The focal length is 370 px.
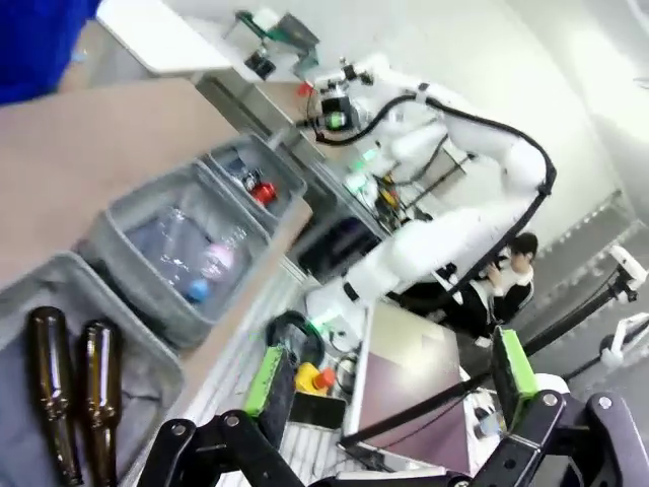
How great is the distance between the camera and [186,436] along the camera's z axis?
0.287 feet

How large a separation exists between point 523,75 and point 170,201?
3.247 metres

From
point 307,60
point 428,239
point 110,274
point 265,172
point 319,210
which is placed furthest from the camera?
point 307,60

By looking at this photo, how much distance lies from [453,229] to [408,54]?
103.06 inches

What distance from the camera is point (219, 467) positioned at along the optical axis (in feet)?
0.304

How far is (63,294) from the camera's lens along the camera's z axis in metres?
0.373

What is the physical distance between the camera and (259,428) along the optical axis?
0.330 ft

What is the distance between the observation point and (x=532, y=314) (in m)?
3.140

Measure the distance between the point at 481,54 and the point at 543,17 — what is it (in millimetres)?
702

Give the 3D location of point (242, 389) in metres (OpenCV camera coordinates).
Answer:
(-0.166, 0.285, 0.700)

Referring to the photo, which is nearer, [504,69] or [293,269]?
[293,269]

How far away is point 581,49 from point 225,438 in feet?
11.713

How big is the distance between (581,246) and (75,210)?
403.4 centimetres

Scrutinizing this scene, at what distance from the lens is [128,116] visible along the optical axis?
700 millimetres

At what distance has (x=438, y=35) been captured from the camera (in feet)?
8.847

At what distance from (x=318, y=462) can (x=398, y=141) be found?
1.642 meters

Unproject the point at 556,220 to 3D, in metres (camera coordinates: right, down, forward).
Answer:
(2.382, -0.291, 3.260)

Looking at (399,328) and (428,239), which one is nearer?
(428,239)

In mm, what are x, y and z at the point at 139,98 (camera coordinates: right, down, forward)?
(-451, -365, 766)

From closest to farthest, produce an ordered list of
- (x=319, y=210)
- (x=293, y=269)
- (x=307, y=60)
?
(x=293, y=269) → (x=319, y=210) → (x=307, y=60)

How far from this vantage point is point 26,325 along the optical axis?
32.4 cm

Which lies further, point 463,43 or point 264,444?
point 463,43

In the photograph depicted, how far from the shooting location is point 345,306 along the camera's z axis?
0.960m
